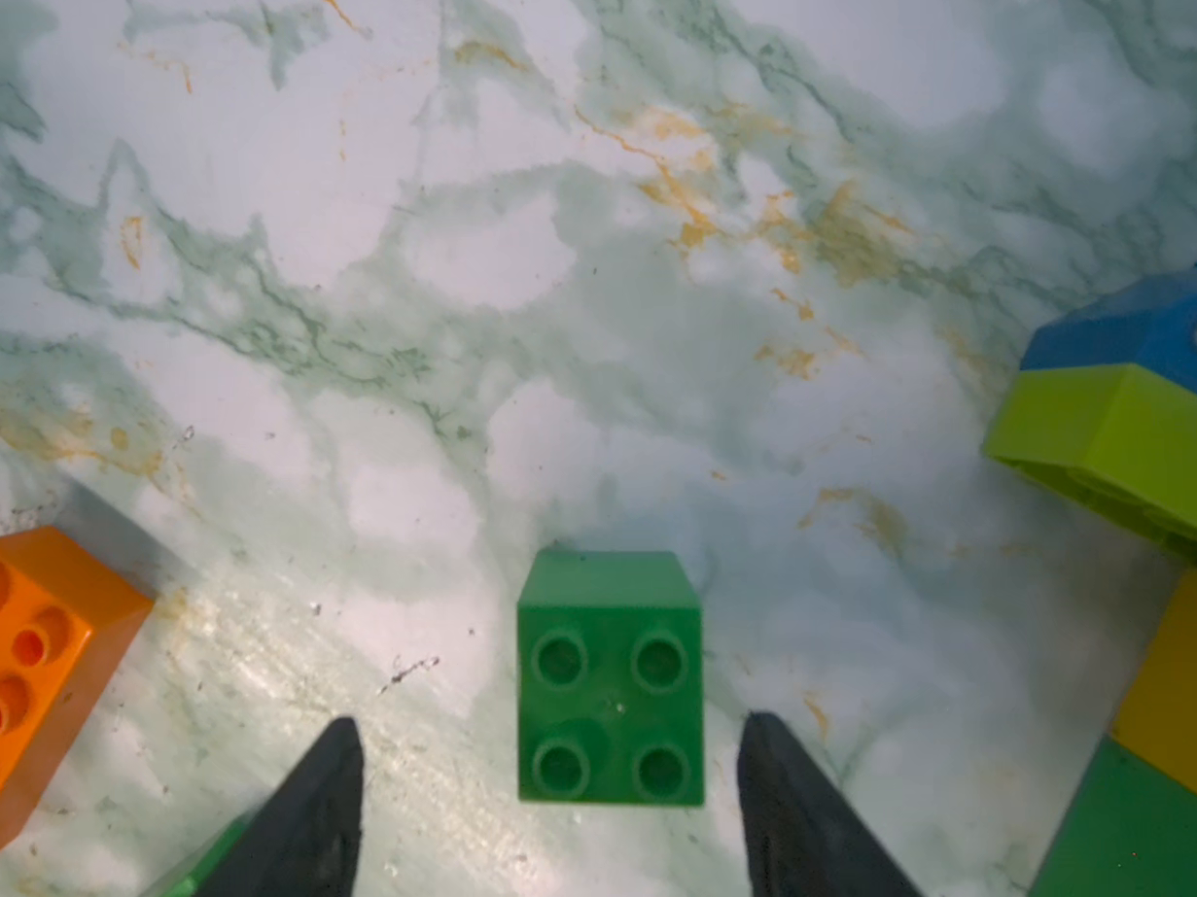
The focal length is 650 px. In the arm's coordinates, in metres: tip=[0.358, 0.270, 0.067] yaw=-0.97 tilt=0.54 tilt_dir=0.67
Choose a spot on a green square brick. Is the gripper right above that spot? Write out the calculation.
Green square brick: at (610, 678)
Spot straight below the gripper: (541, 703)
Gap right in the image ~ 0.012 m
Gap up in the image ~ 0.005 m
Image right, in the arm's axes = (cos(yaw), sin(yaw)) = (cos(-0.97), sin(-0.97)) = (0.565, -0.825)
Image up, in the arm's axes = (-sin(yaw), cos(yaw)) = (0.825, 0.565)
Move = gap right * image right + gap up * image up = 0.012 * (0.565, -0.825) + 0.005 * (0.825, 0.565) = (0.011, -0.007) m
Target = tip + move = (0.358, 0.270) + (0.011, -0.007) = (0.369, 0.263) m
Distance to move = sqrt(0.011**2 + (-0.007)**2) = 0.013 m
Lined up (within 0.02 m)? 0.013 < 0.02, so yes
